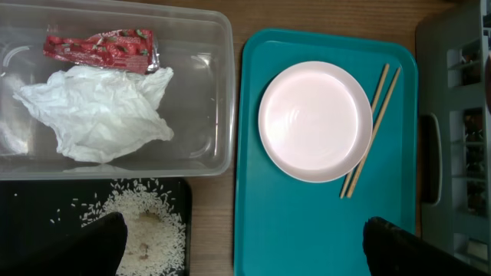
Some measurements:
**how far up or down should you move the gripper, in its own frame, to line up on the black tray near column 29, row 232?**
Down: 188 mm.

**How far apart are the fingertips and the red wrapper?**
About 315 mm.

**How much do the fingers need to go left or right to get in line with the black tray?**
Left: 292 mm.

**Report the distance the black tray lies ahead of the fingertips along the gripper's heading.**
About 172 mm.

